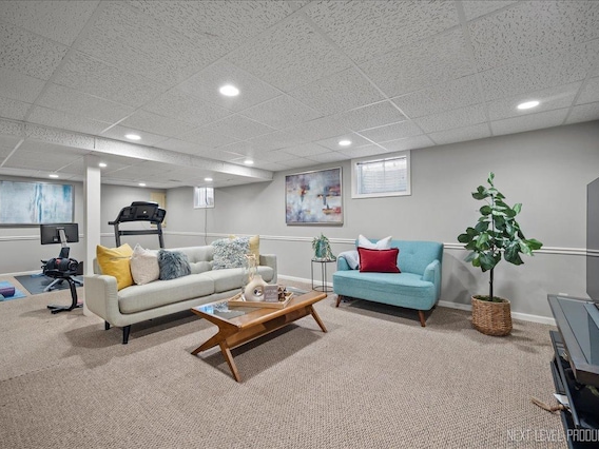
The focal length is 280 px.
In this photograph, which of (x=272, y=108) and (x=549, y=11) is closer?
(x=549, y=11)

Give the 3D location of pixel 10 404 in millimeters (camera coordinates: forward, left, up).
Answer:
(1817, 1895, -1176)

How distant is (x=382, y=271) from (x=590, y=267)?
1.95m

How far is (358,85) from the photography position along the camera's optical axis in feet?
7.37

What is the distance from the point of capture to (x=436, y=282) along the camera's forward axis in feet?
11.3

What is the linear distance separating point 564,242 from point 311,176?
3.63 meters

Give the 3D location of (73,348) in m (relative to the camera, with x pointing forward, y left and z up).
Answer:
(2.62, 2.13, -1.16)

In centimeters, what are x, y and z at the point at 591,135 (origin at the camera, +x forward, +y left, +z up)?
(310, -311, 95)

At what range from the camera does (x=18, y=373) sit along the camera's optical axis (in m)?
2.18

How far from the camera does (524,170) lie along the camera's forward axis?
3479 millimetres

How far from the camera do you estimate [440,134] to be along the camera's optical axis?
3.53 meters

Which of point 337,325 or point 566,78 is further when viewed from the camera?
point 337,325

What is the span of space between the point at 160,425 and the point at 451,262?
376cm

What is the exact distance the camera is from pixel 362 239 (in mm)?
4320

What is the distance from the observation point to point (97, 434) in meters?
1.57

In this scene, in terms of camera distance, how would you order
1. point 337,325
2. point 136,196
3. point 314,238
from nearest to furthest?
1. point 337,325
2. point 314,238
3. point 136,196

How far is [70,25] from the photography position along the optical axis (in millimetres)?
1480

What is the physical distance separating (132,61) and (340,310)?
3363 millimetres

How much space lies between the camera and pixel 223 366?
233cm

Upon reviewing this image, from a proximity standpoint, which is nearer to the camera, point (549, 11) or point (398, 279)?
point (549, 11)

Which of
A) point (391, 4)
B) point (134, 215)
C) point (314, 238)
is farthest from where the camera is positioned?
point (314, 238)

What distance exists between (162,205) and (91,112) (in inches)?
254

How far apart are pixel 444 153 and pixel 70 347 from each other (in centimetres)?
492
